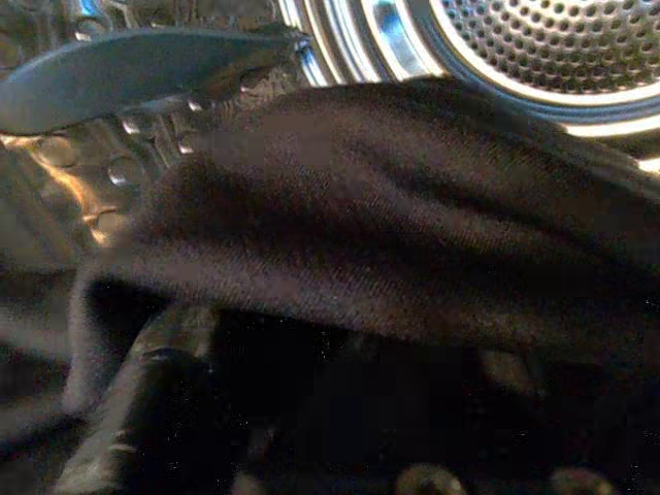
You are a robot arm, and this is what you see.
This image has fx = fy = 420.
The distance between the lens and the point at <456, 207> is 6.1 cm.
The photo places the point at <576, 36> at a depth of 37.2 cm.
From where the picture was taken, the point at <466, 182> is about 6.2 cm away.
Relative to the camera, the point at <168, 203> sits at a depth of 6.2 cm.
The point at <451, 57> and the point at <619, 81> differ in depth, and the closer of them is the point at <619, 81>.
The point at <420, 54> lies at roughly 43.5 cm from the camera.
